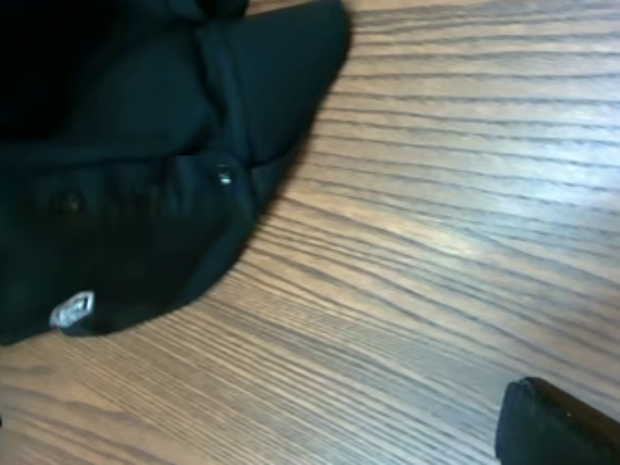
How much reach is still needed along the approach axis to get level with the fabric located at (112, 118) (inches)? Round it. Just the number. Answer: 10
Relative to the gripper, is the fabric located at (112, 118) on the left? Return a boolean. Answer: True
